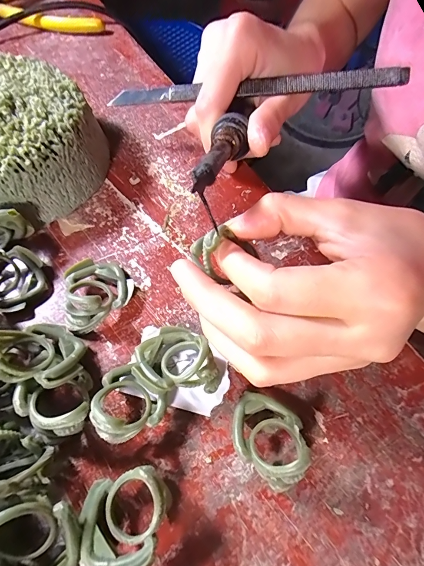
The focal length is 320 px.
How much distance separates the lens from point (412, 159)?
224 mm

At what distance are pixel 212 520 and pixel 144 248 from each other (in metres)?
0.135

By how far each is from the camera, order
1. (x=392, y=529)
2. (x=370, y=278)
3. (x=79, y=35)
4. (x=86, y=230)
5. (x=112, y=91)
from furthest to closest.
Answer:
(x=79, y=35) > (x=112, y=91) > (x=86, y=230) > (x=392, y=529) > (x=370, y=278)

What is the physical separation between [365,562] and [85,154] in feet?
0.770

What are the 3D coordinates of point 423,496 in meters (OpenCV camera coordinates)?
(0.088, 0.089, 0.135)

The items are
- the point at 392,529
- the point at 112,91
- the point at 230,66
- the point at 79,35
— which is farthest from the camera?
the point at 79,35

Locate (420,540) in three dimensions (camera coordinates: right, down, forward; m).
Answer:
(0.083, 0.102, 0.129)

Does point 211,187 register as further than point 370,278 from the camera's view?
Yes

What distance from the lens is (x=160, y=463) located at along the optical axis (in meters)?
0.140

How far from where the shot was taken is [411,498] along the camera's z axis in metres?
0.135

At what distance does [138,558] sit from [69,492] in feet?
0.132

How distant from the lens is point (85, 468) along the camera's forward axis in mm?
139

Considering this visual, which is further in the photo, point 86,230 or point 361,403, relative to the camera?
point 86,230

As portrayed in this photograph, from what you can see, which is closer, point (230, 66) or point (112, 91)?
point (230, 66)

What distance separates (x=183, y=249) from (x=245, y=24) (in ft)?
0.392

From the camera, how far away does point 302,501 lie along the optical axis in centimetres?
13.4

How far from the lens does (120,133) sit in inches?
9.10

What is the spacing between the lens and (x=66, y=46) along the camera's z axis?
0.905 ft

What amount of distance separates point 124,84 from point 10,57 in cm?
8.3

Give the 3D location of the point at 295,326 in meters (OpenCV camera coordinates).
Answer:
(0.029, 0.015, 0.113)

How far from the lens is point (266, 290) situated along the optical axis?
0.115m

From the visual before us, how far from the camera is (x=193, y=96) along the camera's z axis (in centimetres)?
18.9

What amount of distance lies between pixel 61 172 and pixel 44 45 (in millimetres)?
179
